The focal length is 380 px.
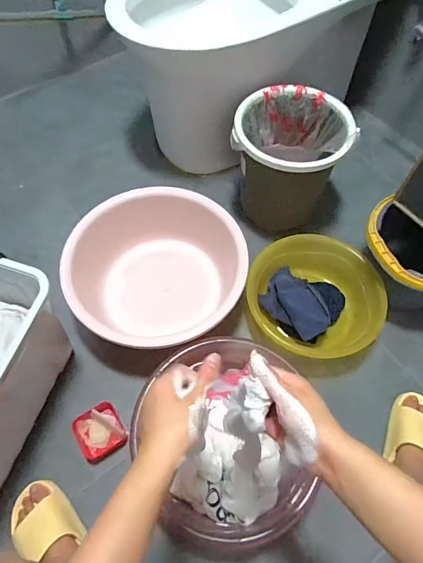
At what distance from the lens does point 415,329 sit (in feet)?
2.85

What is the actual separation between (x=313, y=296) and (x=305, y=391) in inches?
20.34

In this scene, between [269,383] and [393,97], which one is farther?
[393,97]

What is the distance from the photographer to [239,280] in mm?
798

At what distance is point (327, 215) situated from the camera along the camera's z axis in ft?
3.31

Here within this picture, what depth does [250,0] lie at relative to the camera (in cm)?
87.9

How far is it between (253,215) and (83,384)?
0.57 m

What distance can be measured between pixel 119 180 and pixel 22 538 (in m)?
0.85

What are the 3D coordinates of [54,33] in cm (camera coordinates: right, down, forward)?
(-51.3, -81.1, 124.2)

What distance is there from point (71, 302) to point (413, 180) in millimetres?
687

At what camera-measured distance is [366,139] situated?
3.846 feet

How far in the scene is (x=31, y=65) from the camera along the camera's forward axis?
1260 millimetres

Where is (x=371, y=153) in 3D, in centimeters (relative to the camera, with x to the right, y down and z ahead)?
(49.0, -39.2, 116.7)

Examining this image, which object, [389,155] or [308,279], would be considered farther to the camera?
[389,155]

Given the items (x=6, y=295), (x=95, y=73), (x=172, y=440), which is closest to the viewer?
(x=172, y=440)

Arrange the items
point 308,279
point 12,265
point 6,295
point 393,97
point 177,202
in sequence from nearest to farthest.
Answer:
point 12,265 < point 6,295 < point 177,202 < point 308,279 < point 393,97

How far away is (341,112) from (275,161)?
203 millimetres

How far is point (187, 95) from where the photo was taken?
2.976 ft

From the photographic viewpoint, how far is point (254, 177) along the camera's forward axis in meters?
0.94

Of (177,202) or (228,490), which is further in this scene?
(177,202)

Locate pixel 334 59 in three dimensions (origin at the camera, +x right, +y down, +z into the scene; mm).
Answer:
(339, -611, 1048)

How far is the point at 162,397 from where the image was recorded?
38.8 cm

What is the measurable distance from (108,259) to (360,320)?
0.57 metres
